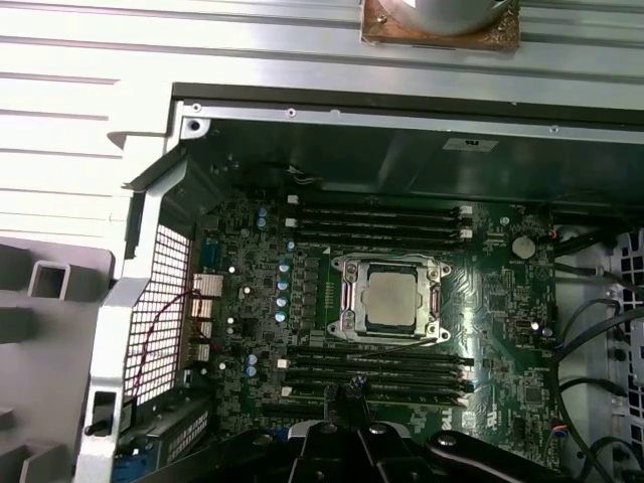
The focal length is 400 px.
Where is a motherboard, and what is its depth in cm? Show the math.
Position in the image: (421, 297)
Edge pixels: (192, 310), (553, 334)
Apparent span = sqrt((553 - 192)**2 + (334 - 310)**2) = 362 px
Physical span ~ 30.0 cm
Distance = focal length * physical span / apparent span = 400 * 30.0 / 362 = 33.1 cm
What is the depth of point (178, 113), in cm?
20.9
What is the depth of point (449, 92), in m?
0.39
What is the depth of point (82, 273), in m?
0.34
